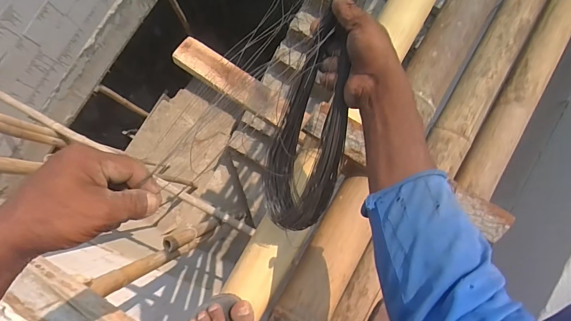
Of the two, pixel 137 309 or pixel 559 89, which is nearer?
pixel 559 89

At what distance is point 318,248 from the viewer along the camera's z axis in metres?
0.566

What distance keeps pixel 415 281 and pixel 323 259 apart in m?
0.265

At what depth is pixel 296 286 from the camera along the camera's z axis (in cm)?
55.7

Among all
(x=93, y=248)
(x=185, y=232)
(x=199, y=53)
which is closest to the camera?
(x=199, y=53)

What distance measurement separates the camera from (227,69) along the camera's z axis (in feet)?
2.128

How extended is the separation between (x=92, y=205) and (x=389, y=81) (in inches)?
11.40

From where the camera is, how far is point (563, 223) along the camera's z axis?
648 mm

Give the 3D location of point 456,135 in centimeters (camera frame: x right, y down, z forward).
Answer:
(29.5, -4.2, 62.0)

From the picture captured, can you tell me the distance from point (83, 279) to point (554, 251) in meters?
0.963

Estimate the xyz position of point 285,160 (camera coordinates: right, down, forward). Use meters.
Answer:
(0.000, 0.000, 0.501)

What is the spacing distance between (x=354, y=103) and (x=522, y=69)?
50.2 centimetres

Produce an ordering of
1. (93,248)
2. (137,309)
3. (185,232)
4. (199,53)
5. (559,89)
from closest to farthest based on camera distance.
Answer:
(199,53) < (559,89) < (185,232) < (137,309) < (93,248)

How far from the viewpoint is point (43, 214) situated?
0.247 metres

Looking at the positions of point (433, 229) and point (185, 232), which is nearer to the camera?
point (433, 229)

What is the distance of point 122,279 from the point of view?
1025 mm

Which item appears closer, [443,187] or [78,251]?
[443,187]

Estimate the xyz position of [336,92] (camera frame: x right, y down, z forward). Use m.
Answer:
(0.059, -0.078, 0.411)

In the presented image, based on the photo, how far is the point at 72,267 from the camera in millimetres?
2238

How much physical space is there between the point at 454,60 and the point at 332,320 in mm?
497

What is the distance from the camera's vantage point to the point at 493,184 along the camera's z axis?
633mm

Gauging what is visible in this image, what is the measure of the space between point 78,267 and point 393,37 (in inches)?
93.57

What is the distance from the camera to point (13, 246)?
24.1 cm
